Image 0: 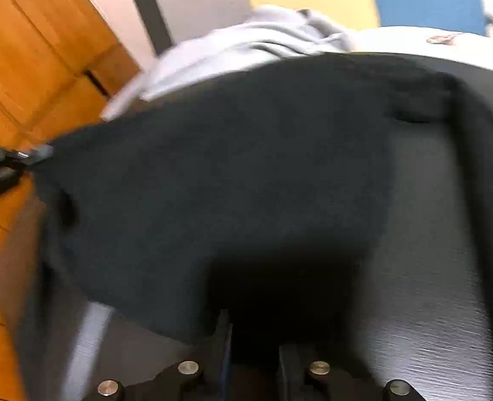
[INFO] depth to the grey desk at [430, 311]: 10 centimeters
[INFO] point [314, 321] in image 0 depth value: 12 centimeters
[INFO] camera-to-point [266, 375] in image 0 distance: 11 centimeters
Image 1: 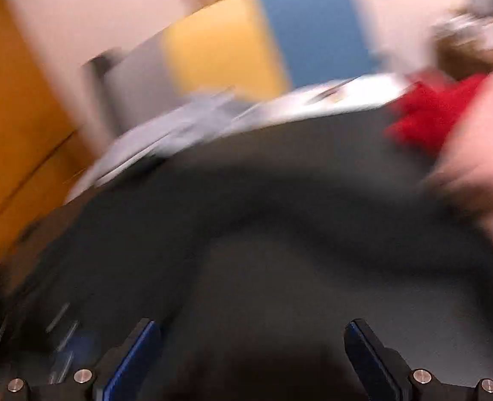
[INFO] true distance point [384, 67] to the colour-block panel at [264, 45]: 44 centimeters
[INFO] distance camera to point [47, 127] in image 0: 92 centimeters
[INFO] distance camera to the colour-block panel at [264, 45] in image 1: 86 centimeters
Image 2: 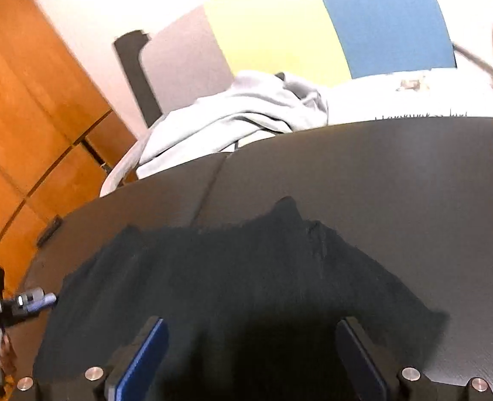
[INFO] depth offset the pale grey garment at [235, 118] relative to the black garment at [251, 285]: 50 centimeters
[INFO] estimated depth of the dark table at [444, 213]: 19 centimeters
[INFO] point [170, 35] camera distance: 86 centimeters
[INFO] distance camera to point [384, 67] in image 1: 79 centimeters
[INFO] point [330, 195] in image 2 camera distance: 27 centimeters
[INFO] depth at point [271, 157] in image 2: 38 centimeters
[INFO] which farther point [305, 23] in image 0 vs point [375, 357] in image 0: Point [305, 23] in image 0
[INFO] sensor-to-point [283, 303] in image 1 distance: 21 centimeters
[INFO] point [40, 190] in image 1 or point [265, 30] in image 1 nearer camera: Point [265, 30] in image 1
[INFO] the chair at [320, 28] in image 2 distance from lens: 67 centimeters
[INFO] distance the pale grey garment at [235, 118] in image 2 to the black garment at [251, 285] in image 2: 58 centimeters
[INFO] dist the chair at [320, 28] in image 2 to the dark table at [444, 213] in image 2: 73 centimeters
